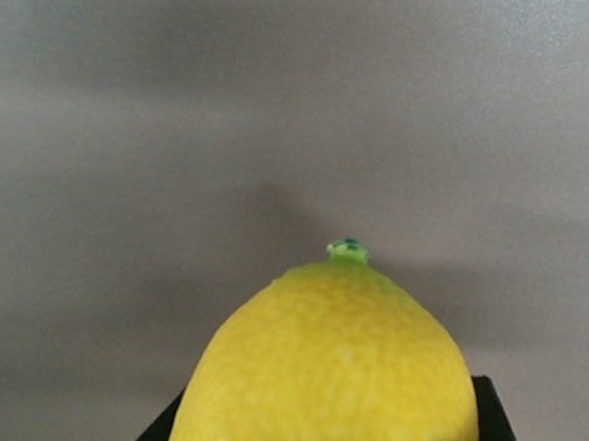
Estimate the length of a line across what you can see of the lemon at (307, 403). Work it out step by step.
True size ≈ 5.4 cm
Endpoints: (182, 403), (474, 403)
Size in pixels = 474 − 182 = 292 px
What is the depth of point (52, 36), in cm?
19.4
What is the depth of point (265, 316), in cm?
12.4
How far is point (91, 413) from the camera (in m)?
0.226
